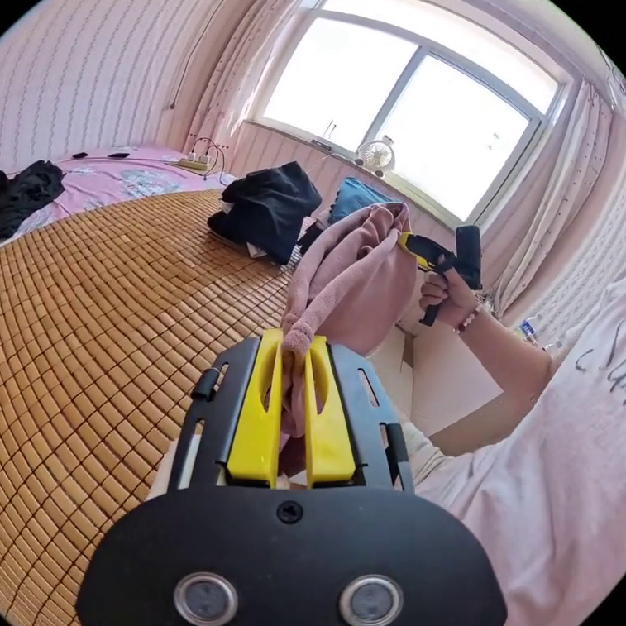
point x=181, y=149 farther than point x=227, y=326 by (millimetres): 1092
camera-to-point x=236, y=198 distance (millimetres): 612
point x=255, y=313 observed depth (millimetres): 513
